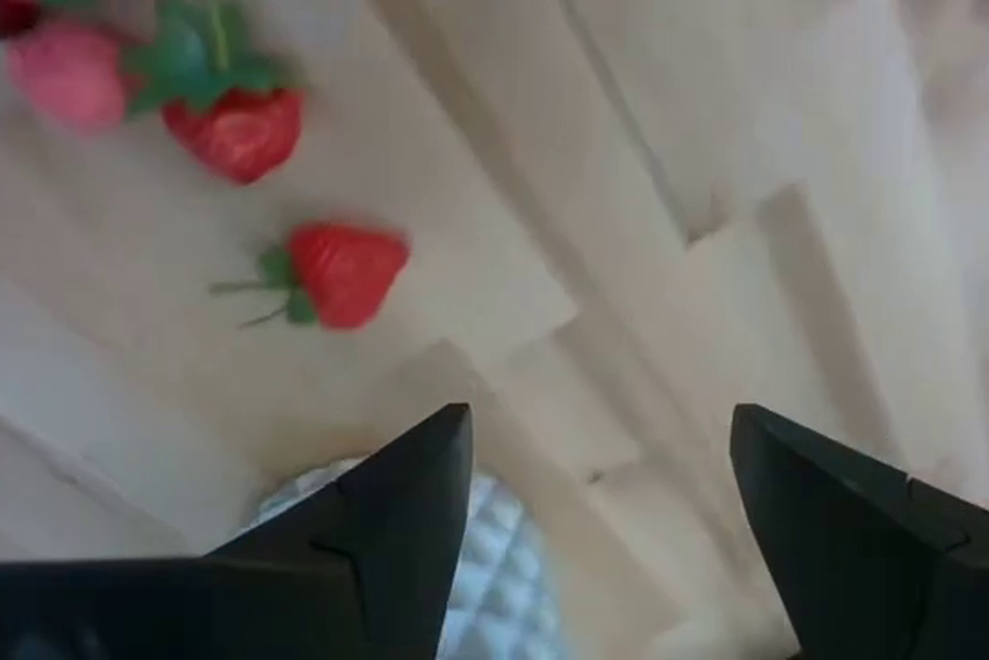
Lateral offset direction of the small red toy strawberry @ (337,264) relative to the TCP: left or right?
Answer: left
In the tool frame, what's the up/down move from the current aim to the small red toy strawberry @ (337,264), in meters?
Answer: up: 0.012
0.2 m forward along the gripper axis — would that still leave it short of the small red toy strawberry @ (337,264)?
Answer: No
